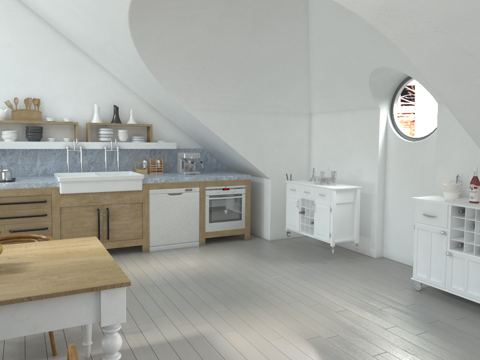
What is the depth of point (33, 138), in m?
5.44
